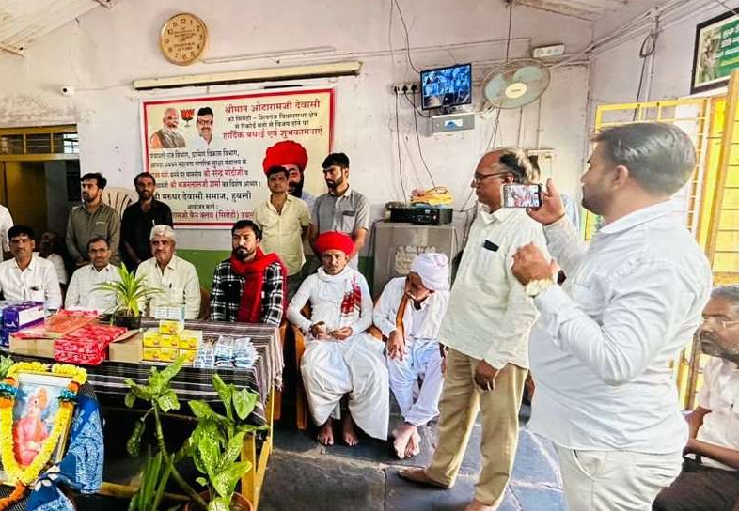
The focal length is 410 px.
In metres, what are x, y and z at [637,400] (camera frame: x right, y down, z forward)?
(0.69, 0.37, 1.10)

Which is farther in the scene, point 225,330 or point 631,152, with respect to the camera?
point 225,330

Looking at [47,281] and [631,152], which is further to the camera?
[47,281]

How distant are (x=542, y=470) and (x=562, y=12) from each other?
3551 millimetres

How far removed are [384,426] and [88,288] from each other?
2.30 m

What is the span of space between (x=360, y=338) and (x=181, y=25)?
3666 mm

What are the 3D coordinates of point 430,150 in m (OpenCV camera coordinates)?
(0.57, -1.00, 3.92)

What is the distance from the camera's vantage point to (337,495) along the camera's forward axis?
208cm

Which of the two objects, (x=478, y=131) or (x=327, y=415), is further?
(x=478, y=131)

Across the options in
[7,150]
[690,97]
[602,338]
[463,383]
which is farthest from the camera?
[7,150]

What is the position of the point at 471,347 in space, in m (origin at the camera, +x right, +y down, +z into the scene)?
(0.45, 0.40, 1.85)

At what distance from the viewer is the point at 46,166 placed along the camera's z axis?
526 centimetres

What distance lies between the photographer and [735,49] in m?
2.14

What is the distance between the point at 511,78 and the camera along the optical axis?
133 inches

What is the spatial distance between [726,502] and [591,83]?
3284mm

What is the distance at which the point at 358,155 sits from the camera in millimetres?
4015

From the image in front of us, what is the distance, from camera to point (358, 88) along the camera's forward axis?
154 inches

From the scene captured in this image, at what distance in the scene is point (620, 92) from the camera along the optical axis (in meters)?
3.23

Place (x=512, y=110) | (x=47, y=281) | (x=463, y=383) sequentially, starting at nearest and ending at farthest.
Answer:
(x=463, y=383) → (x=47, y=281) → (x=512, y=110)

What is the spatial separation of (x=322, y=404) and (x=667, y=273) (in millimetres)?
2011

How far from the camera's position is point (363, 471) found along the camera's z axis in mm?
2282

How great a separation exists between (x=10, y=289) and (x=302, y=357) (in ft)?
7.65

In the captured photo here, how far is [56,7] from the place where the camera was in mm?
3943
